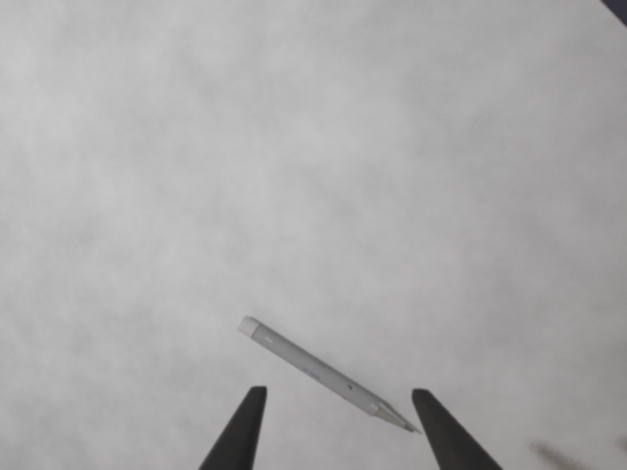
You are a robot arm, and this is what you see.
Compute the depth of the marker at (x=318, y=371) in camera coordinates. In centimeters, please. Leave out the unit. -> 22.0
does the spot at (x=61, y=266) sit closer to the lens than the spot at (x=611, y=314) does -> No
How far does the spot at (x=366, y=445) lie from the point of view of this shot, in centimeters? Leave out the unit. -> 22.9
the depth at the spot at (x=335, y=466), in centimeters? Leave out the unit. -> 23.6
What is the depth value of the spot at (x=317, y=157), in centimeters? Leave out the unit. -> 21.5
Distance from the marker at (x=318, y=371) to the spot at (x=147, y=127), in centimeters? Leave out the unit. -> 20.9
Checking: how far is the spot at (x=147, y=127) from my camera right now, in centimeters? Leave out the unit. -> 24.1
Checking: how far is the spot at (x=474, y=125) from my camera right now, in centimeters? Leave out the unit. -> 19.2
